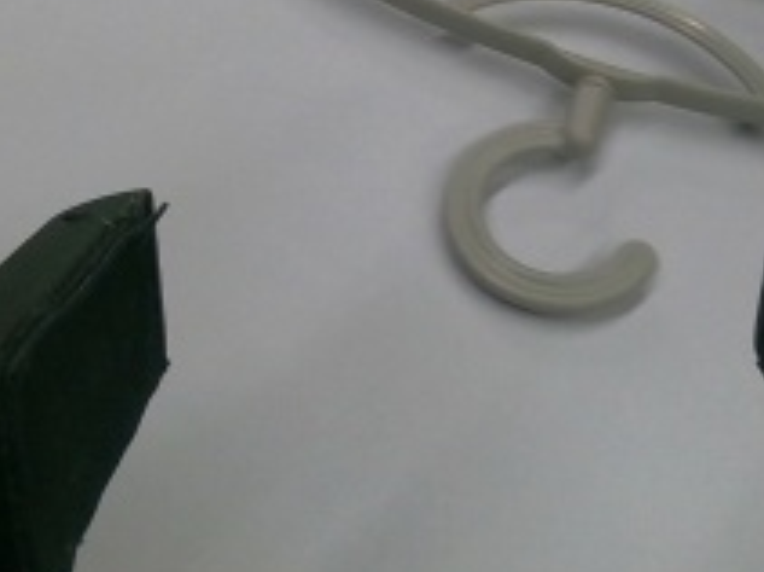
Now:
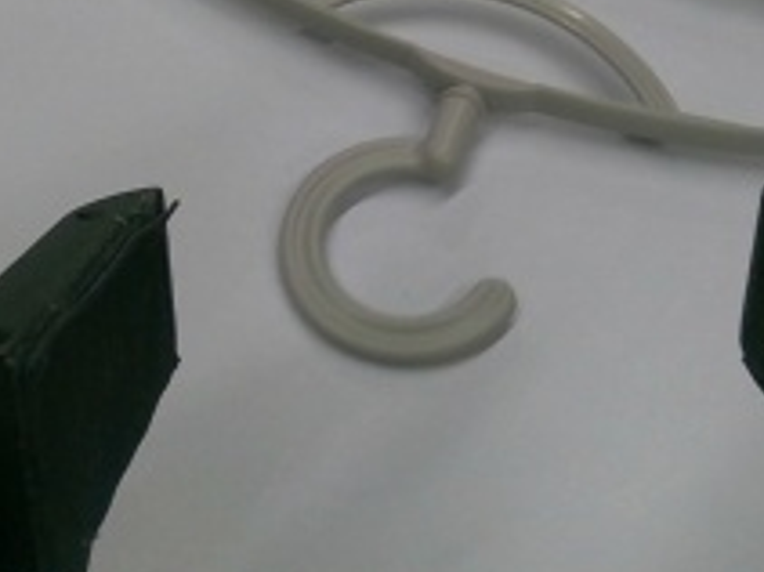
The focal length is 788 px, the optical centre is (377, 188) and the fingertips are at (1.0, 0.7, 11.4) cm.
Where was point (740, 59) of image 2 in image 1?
out of view
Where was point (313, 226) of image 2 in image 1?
[471, 197]
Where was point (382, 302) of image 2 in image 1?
[540, 261]
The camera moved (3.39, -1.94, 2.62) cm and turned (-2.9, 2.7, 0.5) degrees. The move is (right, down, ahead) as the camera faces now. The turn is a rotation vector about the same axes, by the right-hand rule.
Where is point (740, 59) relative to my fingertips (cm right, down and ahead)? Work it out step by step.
Same point in image 1: out of view, so can't triangulate
Depth by eye ≈ 26.1 cm
Right of the camera = (x - centre x) × depth / focal length = (740 - 377) × 26.1 / 788 = 12.0 cm
Down from the camera = (y - centre y) × depth / focal length = (59 - 188) × 26.1 / 788 = -4.3 cm
Offset = (right, down, depth) - fingertips = (12.0, -4.3, 26.1) - (1.0, 0.7, 11.4) = (11.0, -5.0, 14.7) cm
Would closing now pinch that exact spot? no
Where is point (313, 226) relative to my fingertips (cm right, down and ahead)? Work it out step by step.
Same point in image 1: (471, 197)
Lens distortion: small
Without the rotation = (471, 197) rotated by (2.9, -2.7, -0.5) degrees = (433, 156)
Disparity in x = 433 - 313 = 120 px
Pixels from centre = 433 - 377 = 56 px
Depth = (focal length × move right - pixels from centre × move ahead) / disparity = (788 × 3.39 - 56 × 2.62) / 120 = (2671.32 - 146.72) / 120 = 2524.6 / 120 = 21.0 cm
Right of the camera = (x - centre x) × depth / focal length = (313 - 377) × 21.0 / 788 = -1.7 cm
Down from the camera = (y - centre y) × depth / focal length = (226 - 188) × 21.0 / 788 = 1.0 cm
Offset = (right, down, depth) - fingertips = (-1.7, 1.0, 21.0) - (1.0, 0.7, 11.4) = (-2.7, 0.3, 9.6) cm
Would closing now pinch that exact spot? no
